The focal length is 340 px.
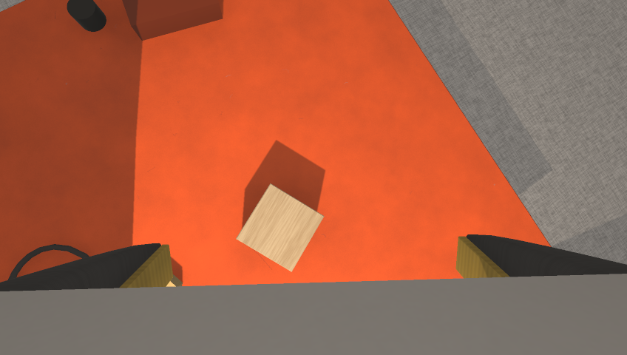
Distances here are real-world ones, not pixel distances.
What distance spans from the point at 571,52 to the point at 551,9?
0.571 ft

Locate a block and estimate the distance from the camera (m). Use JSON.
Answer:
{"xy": [280, 227], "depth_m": 0.287}

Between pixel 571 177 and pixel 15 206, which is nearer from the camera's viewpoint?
pixel 15 206

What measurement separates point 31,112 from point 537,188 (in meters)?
1.36

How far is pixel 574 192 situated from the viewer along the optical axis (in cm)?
121.3

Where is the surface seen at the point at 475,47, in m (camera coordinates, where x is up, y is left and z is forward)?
(0.462, -0.578, 1.227)

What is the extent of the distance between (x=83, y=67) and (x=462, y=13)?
1.27 m

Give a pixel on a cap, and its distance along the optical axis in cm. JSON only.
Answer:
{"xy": [86, 14], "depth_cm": 31.7}

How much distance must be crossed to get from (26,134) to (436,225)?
406 mm

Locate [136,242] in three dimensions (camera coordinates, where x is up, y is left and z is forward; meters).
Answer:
(-0.060, 0.165, 0.322)

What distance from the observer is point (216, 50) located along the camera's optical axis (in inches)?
13.81

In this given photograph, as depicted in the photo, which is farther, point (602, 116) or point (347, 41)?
point (602, 116)

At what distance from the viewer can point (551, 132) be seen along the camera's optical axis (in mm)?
1228

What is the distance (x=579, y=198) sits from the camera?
47.74 inches

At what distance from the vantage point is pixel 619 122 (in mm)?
1266

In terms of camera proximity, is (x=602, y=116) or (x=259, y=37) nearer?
(x=259, y=37)

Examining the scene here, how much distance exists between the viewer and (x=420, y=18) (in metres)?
1.21

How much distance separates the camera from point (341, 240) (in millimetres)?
345

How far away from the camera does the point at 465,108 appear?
1.20 metres
